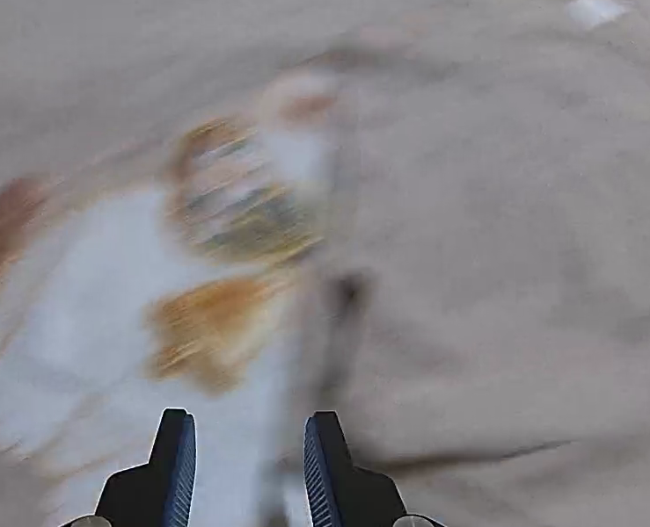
* **depth of point [157, 268] (centimeters):** 18.2
* **farther target (point [566, 82], point [295, 239]):** point [566, 82]
* **point [463, 410] distance to camera (centimeters):** 17.8
* **straight-line distance point [295, 239] to point [566, 82] (centimeters):** 19.0
* **farther target (point [207, 164], point [173, 511]):** point [207, 164]
* **viewer distance to point [20, 313] (centimeters):** 16.5
* **distance from point [157, 268] to point [207, 164] (centimeters):** 4.8
* **distance point [20, 313] to point [173, 511] (centimeters):** 11.7
